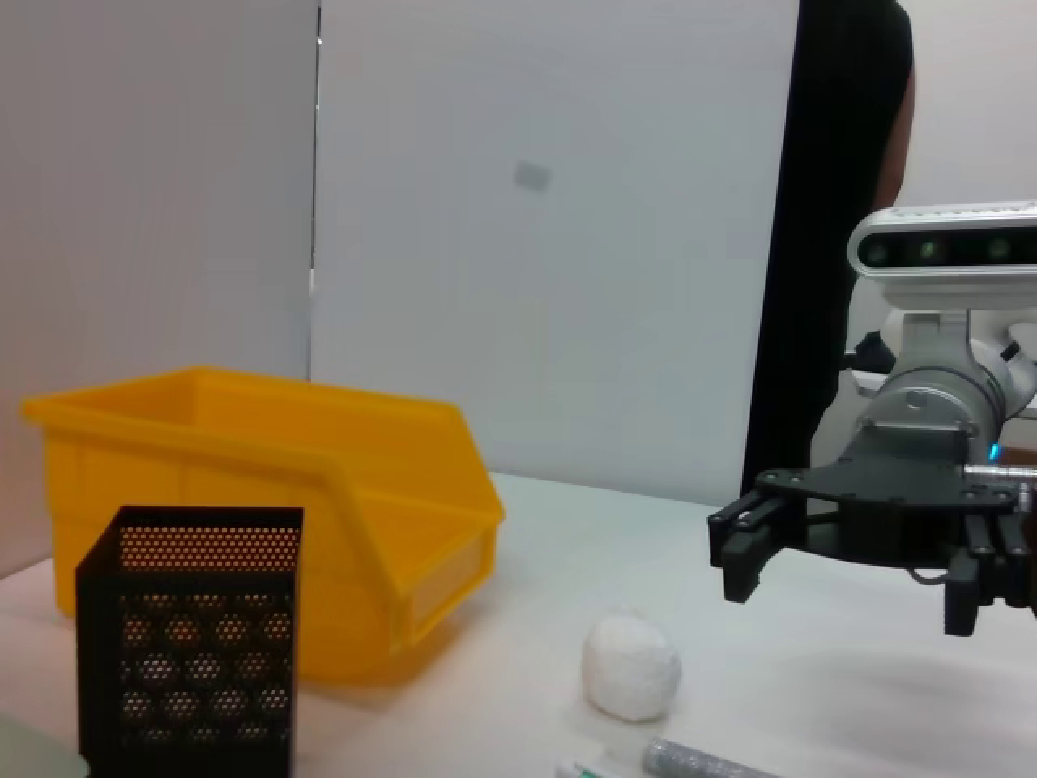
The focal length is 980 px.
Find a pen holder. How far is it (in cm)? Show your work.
Pixel: (185, 590)
Edge pixels: (78, 642), (295, 642)
Size in the image = 295 - 78 = 217 px
Physical size ≈ 7.1 cm
Distance from the camera = focal length * physical size / size in the image = 980 * 7.1 / 217 = 32.1 cm
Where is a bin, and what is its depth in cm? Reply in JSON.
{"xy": [386, 477], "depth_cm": 58.7}
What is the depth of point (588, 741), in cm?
45.8
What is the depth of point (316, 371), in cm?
92.6
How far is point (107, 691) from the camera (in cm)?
33.9
